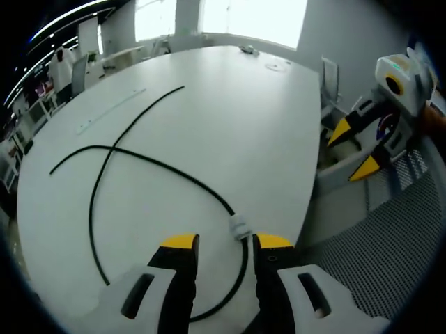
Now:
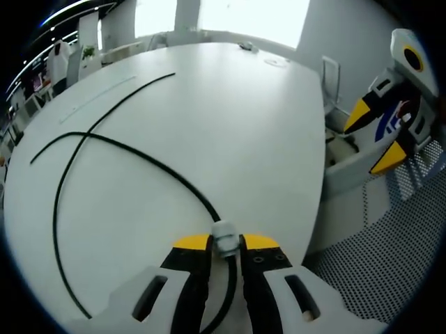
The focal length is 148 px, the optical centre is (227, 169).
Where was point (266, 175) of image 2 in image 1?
[266, 179]
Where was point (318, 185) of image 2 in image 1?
[309, 186]
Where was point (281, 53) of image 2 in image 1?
[281, 55]
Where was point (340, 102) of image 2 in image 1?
[340, 102]
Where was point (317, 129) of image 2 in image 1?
[312, 133]
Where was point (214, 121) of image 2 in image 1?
[223, 134]
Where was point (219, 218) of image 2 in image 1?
[234, 213]
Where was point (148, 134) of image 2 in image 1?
[167, 147]
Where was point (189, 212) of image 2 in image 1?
[208, 209]
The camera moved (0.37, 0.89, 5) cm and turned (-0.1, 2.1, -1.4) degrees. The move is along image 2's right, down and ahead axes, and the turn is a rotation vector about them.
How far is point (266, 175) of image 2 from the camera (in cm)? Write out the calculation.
In image 1: (266, 179)
Lens distortion: small
Corrected for the turn = (266, 179) rotated by (0.1, -2.1, 1.4) degrees = (260, 180)
Parallax in x = 260 - 266 = -6 px, too small to triangulate
Depth ~ 17.6 cm
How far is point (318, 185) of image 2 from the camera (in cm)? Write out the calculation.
In image 1: (309, 186)
Lens distortion: too large to triangulate
Depth ~ 18.0 cm
